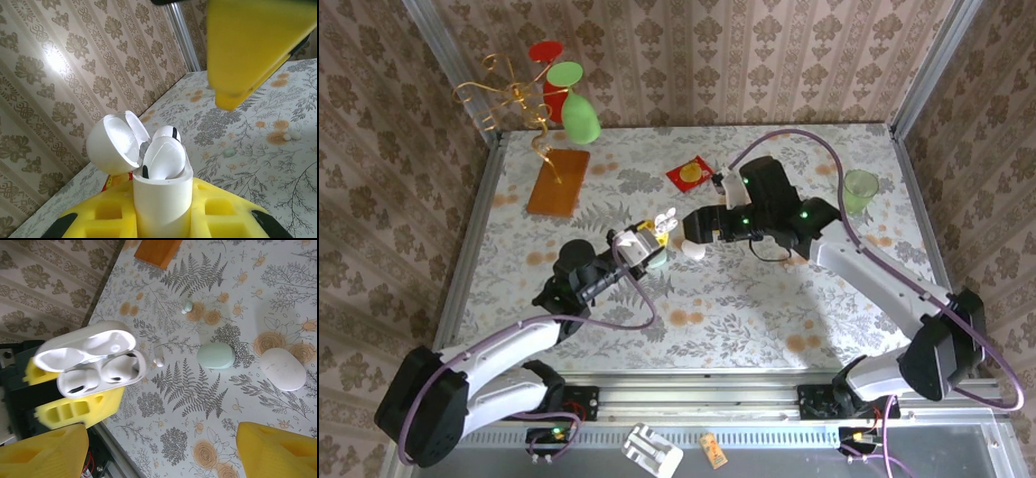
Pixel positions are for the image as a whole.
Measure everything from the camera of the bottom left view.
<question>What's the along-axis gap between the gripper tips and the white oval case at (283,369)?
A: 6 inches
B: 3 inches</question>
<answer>A</answer>
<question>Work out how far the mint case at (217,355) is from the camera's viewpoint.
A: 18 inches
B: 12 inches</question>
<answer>B</answer>
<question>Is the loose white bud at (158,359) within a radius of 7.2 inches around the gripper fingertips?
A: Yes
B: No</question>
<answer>B</answer>
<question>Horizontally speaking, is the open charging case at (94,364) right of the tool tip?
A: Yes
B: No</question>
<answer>B</answer>
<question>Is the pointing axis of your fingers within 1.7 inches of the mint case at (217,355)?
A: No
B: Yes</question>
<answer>A</answer>
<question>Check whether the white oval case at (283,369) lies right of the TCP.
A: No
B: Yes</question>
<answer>B</answer>
